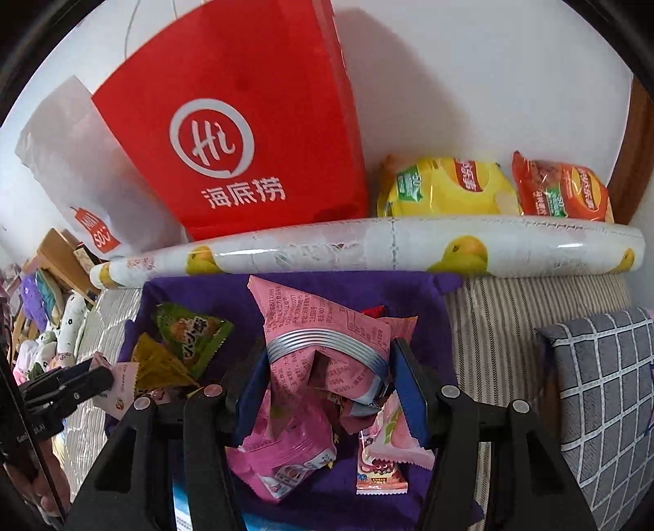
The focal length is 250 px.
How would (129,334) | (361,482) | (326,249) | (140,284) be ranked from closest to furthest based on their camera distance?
(361,482) → (326,249) → (129,334) → (140,284)

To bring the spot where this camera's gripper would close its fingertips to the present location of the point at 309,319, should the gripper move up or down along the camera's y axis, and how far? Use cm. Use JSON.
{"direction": "up", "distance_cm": 2.0}

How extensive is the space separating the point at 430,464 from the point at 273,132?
0.25 m

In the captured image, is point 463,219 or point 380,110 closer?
point 463,219

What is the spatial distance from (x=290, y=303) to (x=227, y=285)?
16.4cm

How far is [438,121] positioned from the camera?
0.799 ft

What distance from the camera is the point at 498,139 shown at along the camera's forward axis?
0.784 ft

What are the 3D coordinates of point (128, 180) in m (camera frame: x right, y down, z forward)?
(-0.256, -0.123, 0.221)

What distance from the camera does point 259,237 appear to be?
22.0 cm

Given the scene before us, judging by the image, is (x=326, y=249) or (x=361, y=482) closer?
(x=361, y=482)

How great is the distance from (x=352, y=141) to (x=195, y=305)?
0.785 ft

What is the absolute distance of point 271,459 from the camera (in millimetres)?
119

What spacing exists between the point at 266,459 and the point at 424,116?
359mm

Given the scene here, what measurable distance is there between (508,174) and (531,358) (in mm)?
242

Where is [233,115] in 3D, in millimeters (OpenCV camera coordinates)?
(-76, -125, 152)

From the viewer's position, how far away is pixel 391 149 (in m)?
0.29

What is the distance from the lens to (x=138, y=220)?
25.4 cm

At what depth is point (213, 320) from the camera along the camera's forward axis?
0.771 feet

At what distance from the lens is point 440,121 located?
243 mm

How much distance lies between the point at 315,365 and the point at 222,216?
0.23 meters

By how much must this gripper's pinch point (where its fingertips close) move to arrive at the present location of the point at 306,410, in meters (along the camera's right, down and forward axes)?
(-0.016, 0.043, 0.006)

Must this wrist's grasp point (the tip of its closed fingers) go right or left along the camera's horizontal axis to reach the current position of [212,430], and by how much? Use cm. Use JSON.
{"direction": "left", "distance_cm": 3.5}

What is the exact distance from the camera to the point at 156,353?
16.8cm

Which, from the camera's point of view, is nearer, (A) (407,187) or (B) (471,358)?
(B) (471,358)

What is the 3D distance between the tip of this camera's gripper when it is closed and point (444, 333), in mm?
88

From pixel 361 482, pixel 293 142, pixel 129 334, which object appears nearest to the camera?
pixel 361 482

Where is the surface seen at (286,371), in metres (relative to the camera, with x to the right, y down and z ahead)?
(-0.018, 0.036, 0.091)
